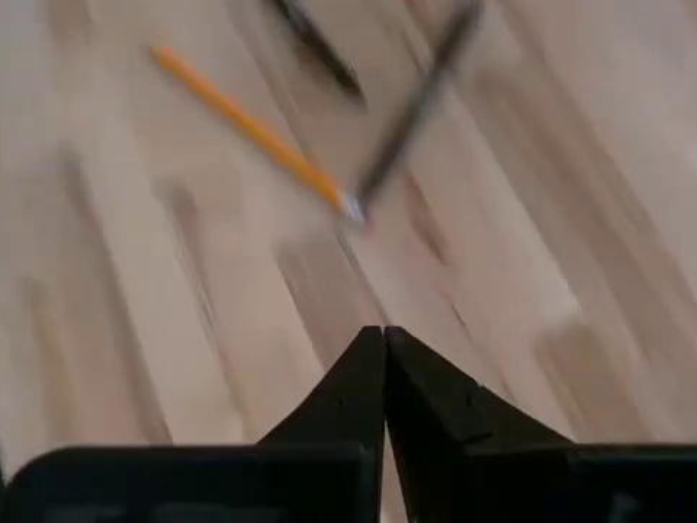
How far do you reckon the surface at 289,355 is from the surface at 569,311?
A) 14.3 centimeters
B) 28.2 centimeters
C) 7.3 centimeters
D) 3.7 centimeters
A
For this image, determine the depth of the surface at 278,76.
A) 100.8 centimeters
B) 191.5 centimeters
C) 28.0 centimeters
D) 53.1 centimeters
C
The surface at 423,92 is how far from the camera?
A) 26.7 centimeters
B) 13.4 centimeters
A
For this image, determine the depth of the surface at 600,244.
A) 70.4 centimeters
B) 23.9 centimeters
C) 41.0 centimeters
B
distance camera the surface at 569,311
A) 53.6 centimeters
B) 23.5 centimeters
C) 15.5 centimeters
D) 35.4 centimeters
B
Between the surface at 125,432 and the surface at 478,365, how far is it?
A) 18.8 centimeters
B) 37.9 centimeters
C) 9.3 centimeters
A
How far does the surface at 125,432 lie from the point of view of this shot?
A) 49.2 centimeters
B) 24.8 centimeters
B
how far away is the surface at 478,365 from the camera in this shot
A) 50.6 centimeters
B) 23.5 centimeters
B
